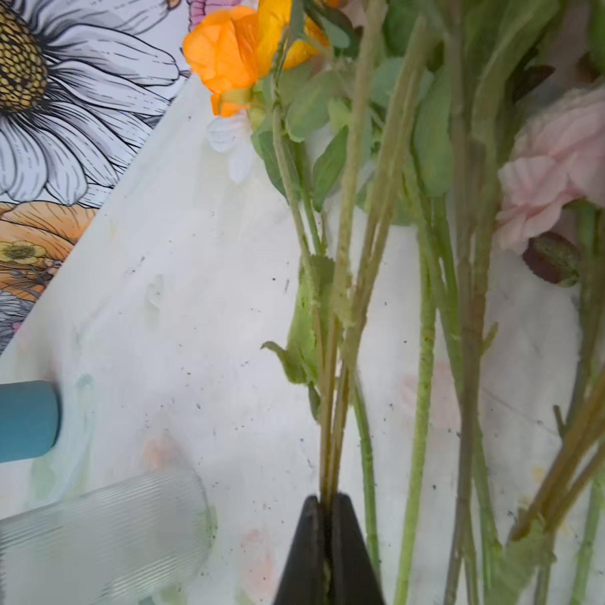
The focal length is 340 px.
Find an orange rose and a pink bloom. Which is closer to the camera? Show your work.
Orange rose: at (221, 43), depth ≈ 24.4 cm
Pink bloom: at (557, 169), depth ≈ 12.4 cm
Compare the depths: 12.4 < 24.4
Answer: pink bloom
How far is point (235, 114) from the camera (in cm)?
30.4
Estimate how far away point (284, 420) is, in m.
0.242
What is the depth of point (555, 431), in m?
0.152
